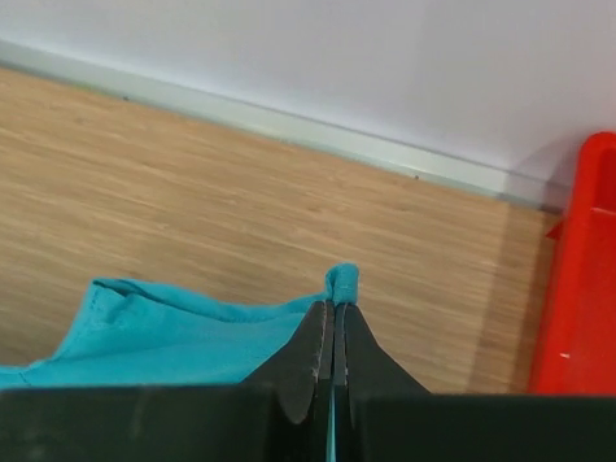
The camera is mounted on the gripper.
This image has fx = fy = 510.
From where this photo was taken, how far away is the spot at [315, 273]? Measure in centimeters. Leave out the unit.
40.4

From this vantage point, how far off is the spot at [563, 406]? Measure in centimeters. Leave out the unit.
3.3

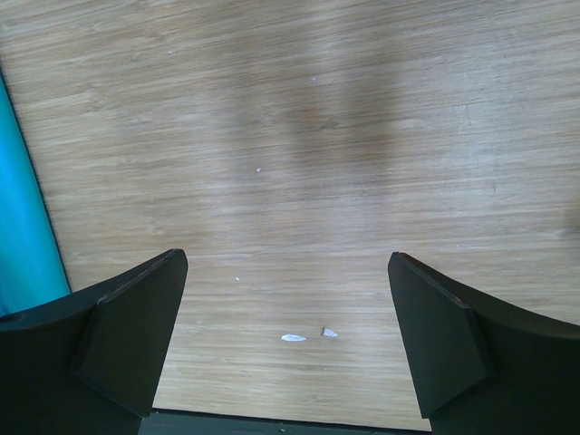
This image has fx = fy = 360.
From where this photo was taken, how far away is the spot at [330, 184]? Measure in centimeters. Leave out the unit.
20.4

From this vantage point, how far off is the spot at [248, 19]? Measure in centimeters. Leave out the unit.
17.6

